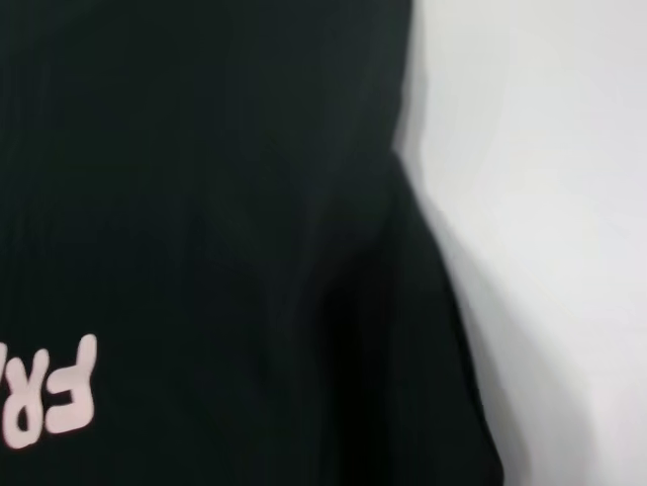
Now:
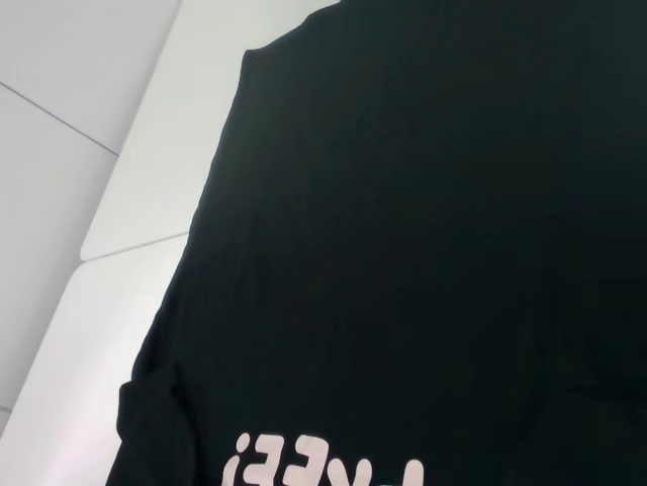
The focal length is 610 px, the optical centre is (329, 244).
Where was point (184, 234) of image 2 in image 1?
out of view
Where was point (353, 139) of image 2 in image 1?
[16, 23]
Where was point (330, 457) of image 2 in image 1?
[9, 357]
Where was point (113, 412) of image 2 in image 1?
out of view
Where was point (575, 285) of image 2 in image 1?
[219, 125]
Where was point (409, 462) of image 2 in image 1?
[83, 338]
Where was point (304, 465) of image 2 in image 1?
out of view
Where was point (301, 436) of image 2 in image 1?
out of view
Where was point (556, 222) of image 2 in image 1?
[202, 68]
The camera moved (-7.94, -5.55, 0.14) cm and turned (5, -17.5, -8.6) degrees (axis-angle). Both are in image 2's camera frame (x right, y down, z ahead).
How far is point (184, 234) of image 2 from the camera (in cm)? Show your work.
Same point in image 1: out of view, so can't triangulate
Depth by eye ≈ 65.6 cm
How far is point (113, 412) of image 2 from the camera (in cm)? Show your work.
Same point in image 1: out of view, so can't triangulate
Depth by eye ≈ 58.4 cm
